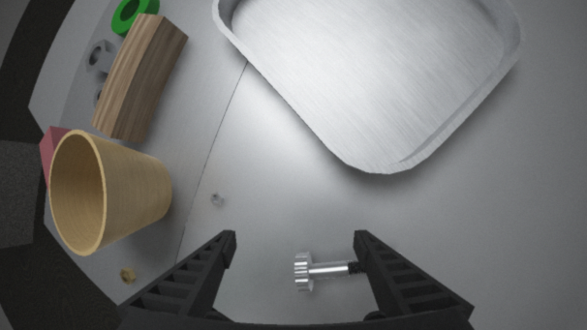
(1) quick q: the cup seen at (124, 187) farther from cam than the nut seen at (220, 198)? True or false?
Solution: false
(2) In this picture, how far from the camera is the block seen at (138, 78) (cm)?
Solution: 18.1
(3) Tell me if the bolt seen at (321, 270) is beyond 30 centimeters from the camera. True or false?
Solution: false
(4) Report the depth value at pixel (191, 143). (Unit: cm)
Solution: 20.7
